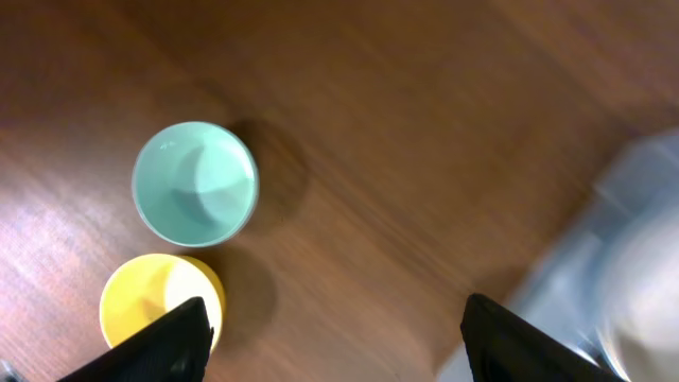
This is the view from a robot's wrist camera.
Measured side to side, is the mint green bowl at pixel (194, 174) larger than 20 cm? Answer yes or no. no
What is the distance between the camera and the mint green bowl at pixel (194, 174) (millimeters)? 374 mm
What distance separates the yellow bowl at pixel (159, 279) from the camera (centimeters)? 37.4 cm
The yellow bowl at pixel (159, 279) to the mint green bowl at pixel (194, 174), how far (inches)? 4.8 in
